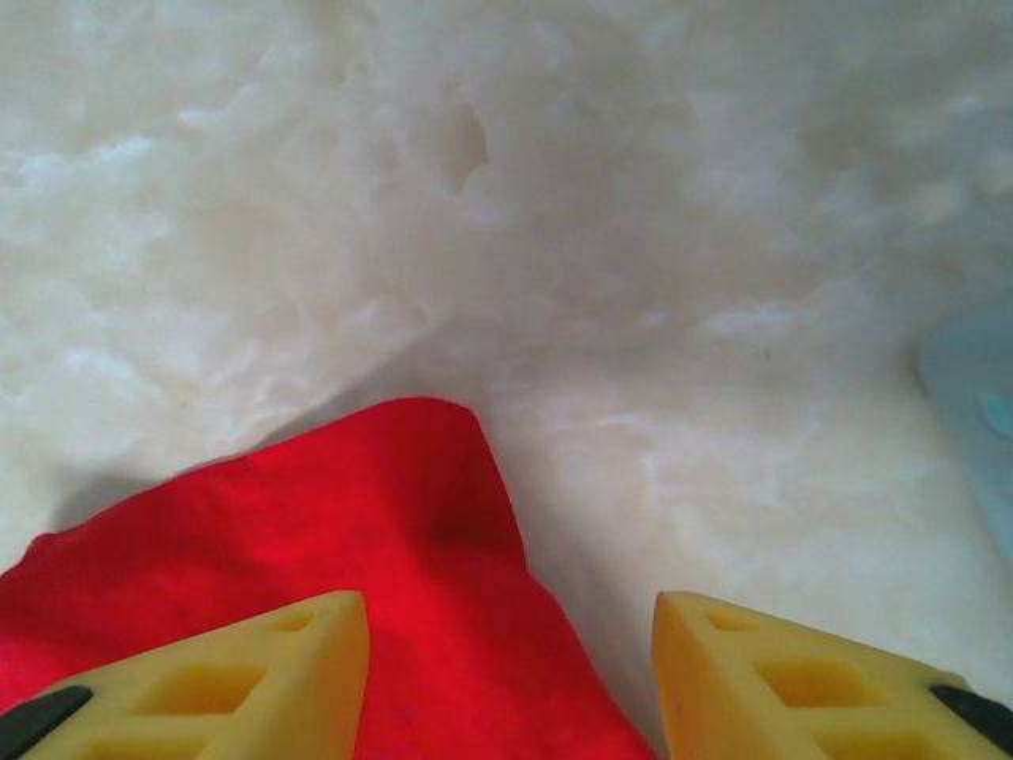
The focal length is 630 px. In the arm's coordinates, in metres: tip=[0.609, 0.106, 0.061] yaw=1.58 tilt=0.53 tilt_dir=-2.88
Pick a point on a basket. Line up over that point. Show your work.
Basket: pixel (974, 398)
Where the gripper would land: (537, 561)
Gap right in the picture ≈ 0.088 m
Gap up in the picture ≈ 0.034 m
Picture right, in the arm's axes = (cos(yaw), sin(yaw)) = (cos(1.58), sin(1.58)) = (-0.009, 1.000)
Picture up, in the arm's axes = (-sin(yaw), cos(yaw)) = (-1.000, -0.009)
Move = gap right * picture right + gap up * picture up = 0.088 * (-0.009, 1.000) + 0.034 * (-1.000, -0.009) = (-0.035, 0.088) m
New position = tip + move = (0.609, 0.106) + (-0.035, 0.088) = (0.574, 0.194) m
Length of the move = sqrt((-0.035)^2 + 0.088^2) = 0.095 m
Lined up before moving (within 0.02 m)? 0.095 >= 0.02, so no
